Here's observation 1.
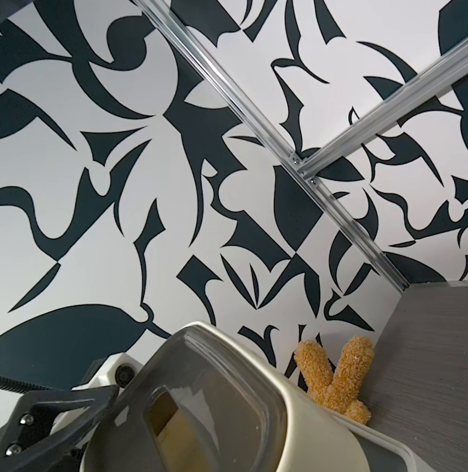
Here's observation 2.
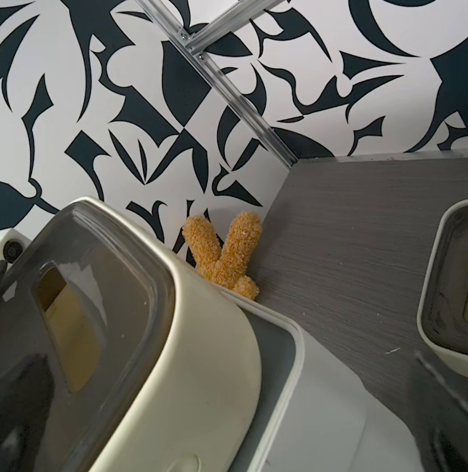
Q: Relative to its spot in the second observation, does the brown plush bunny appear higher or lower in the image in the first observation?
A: lower
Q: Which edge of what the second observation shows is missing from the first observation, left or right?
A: right
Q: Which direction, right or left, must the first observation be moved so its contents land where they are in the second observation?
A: left
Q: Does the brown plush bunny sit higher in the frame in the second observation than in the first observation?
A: yes
